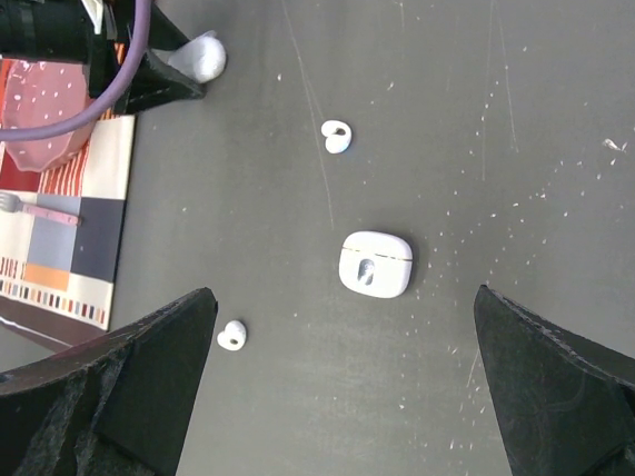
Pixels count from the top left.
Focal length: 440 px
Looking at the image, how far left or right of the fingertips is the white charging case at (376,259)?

18 mm right

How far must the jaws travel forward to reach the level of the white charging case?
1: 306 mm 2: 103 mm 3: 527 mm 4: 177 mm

2

